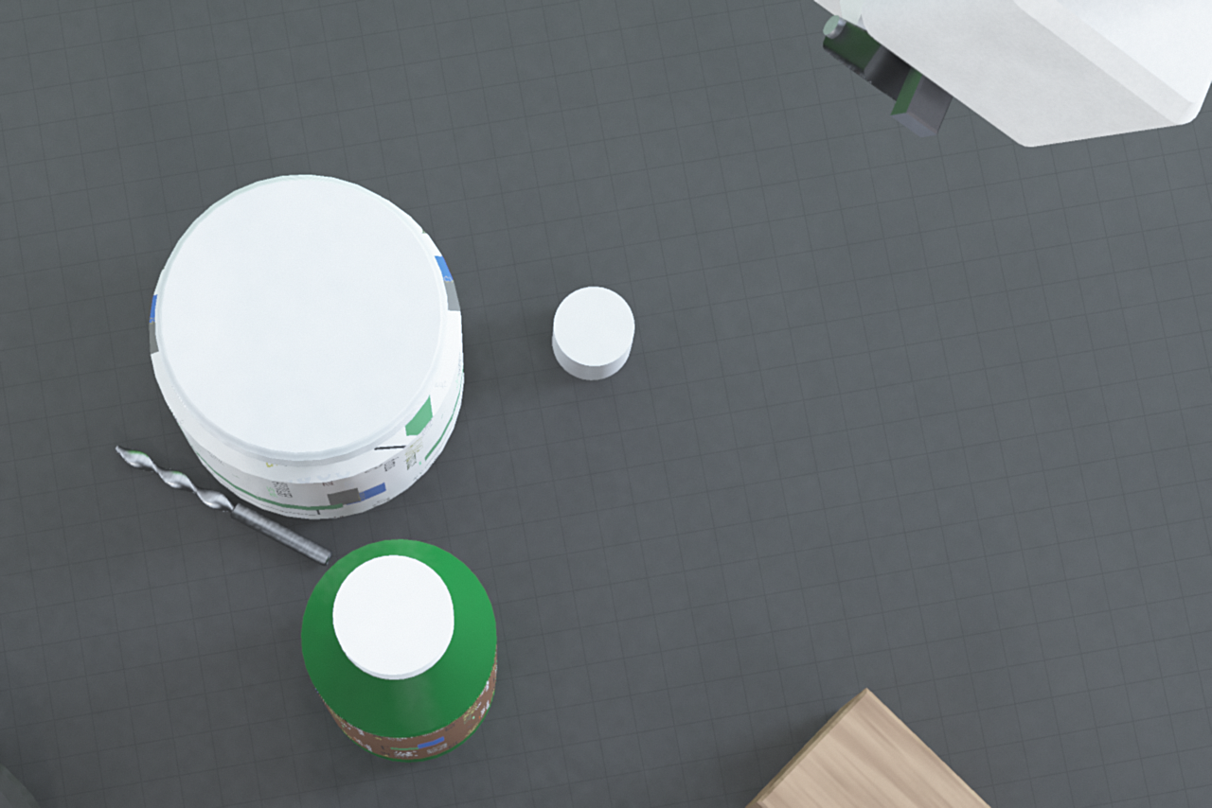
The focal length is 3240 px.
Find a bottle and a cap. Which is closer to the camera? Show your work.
Bottle: at (401, 649), depth ≈ 81.2 cm
Cap: at (593, 333), depth ≈ 97.2 cm
Depths: 81.2 < 97.2
Answer: bottle
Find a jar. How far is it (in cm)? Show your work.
Pixel: (309, 345)
Edge pixels: (152, 355), (461, 338)
Size in the image = √((461 − 152)² + (355 − 338)²) = 309 px
True size ≈ 8.7 cm
Distance from the camera = focal length × true size ÷ size in the image = 3240 × 8.7 ÷ 309 = 91.2 cm
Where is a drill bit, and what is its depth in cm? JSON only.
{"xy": [236, 510], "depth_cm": 97.7}
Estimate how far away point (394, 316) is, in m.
0.896
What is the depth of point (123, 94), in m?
1.004
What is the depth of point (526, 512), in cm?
98.5
